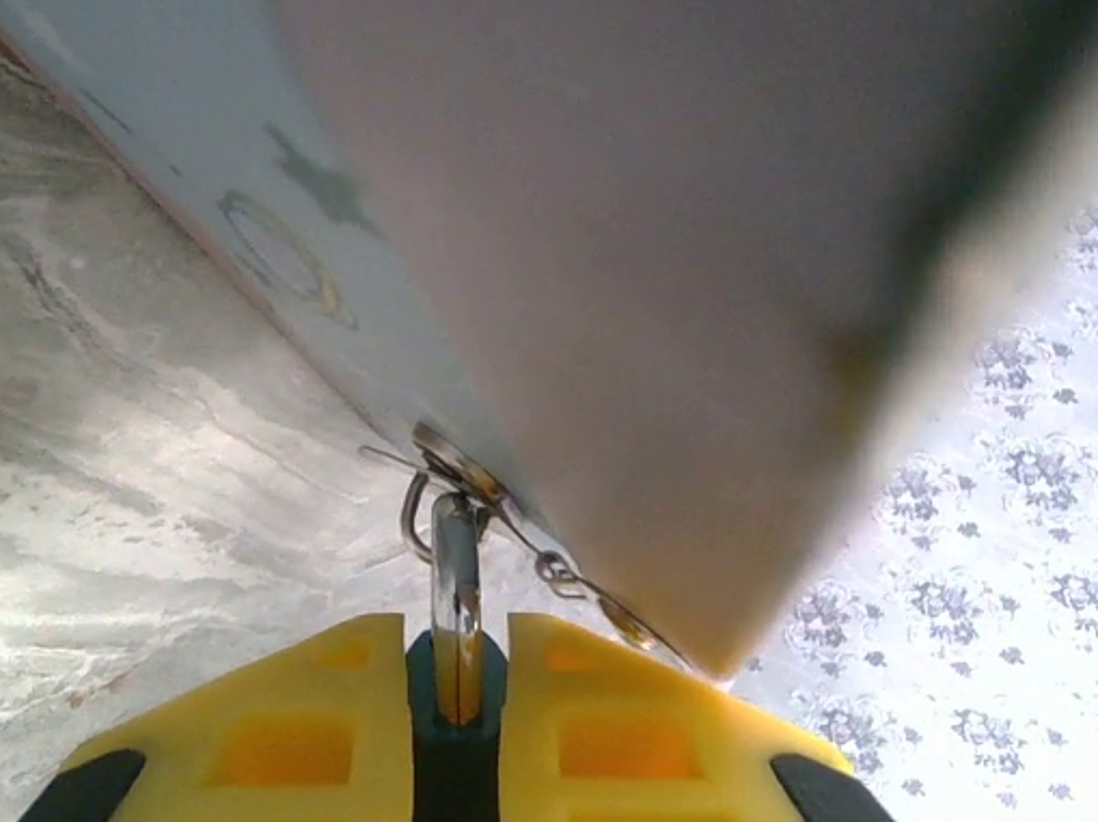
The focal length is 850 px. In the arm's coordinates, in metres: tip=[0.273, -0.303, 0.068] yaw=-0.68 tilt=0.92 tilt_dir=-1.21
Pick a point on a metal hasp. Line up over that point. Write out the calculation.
Metal hasp: pixel (458, 626)
Spot straight below the gripper: (160, 409)
Gap right in the image: about -0.001 m
Gap up in the image: about 0.017 m (measured parallel to the ground, though from here the point appears below the landing spot)
Image right, in the arm's axes = (cos(yaw), sin(yaw)) = (cos(-0.68), sin(-0.68)) = (0.778, -0.629)
Image up, in the arm's axes = (-sin(yaw), cos(yaw)) = (0.629, 0.778)
Move = gap right * image right + gap up * image up = -0.001 * (0.778, -0.629) + 0.017 * (0.629, 0.778) = (0.010, 0.014) m
New position = tip + move = (0.273, -0.303) + (0.010, 0.014) = (0.283, -0.289) m
Distance to move = sqrt(0.010^2 + 0.014^2) = 0.017 m
Already lined up (within 0.02 m)? 0.017 < 0.02, so yes
